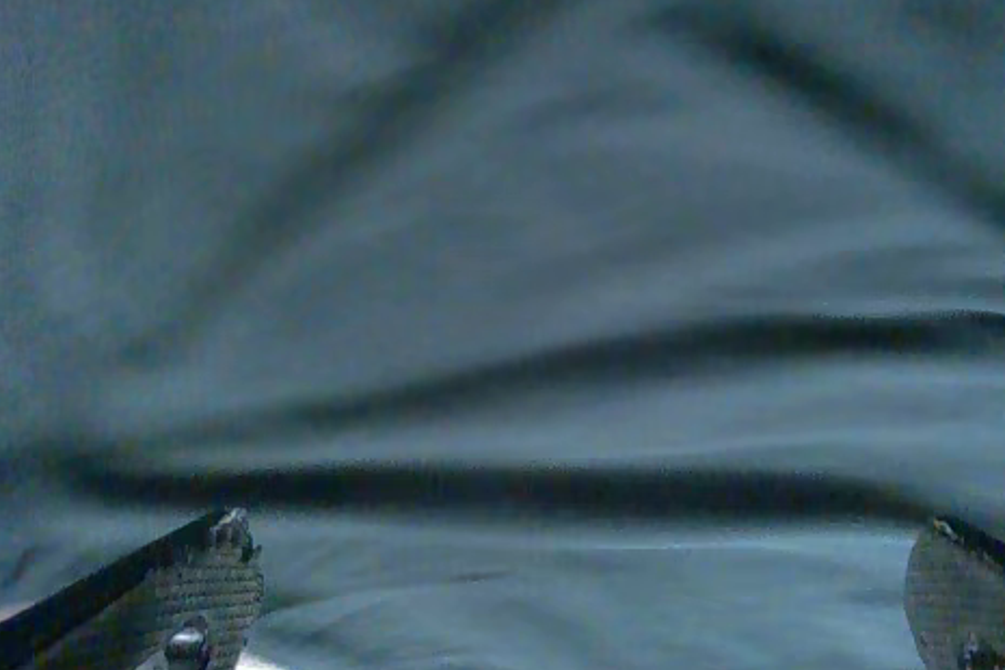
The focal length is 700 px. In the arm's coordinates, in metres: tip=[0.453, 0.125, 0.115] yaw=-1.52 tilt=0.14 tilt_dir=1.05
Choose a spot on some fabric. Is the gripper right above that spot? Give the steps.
Fabric: pixel (595, 249)
Going straight down, the gripper lands at: (633, 266)
Error right in the picture: about -0.011 m
Error up in the picture: about 0.005 m
Picture right, in the arm's axes = (cos(yaw), sin(yaw)) = (cos(-1.52), sin(-1.52)) = (0.051, -0.999)
Picture up, in the arm's axes = (-sin(yaw), cos(yaw)) = (0.999, 0.051)
Move = error right * picture right + error up * picture up = -0.011 * (0.051, -0.999) + 0.005 * (0.999, 0.051) = (0.004, 0.011) m
Goal = tip + move = (0.453, 0.125) + (0.004, 0.011) = (0.457, 0.136) m
Length of the move = sqrt(0.004^2 + 0.011^2) = 0.012 m
Lined up (within 0.02 m)? 0.012 < 0.02, so yes
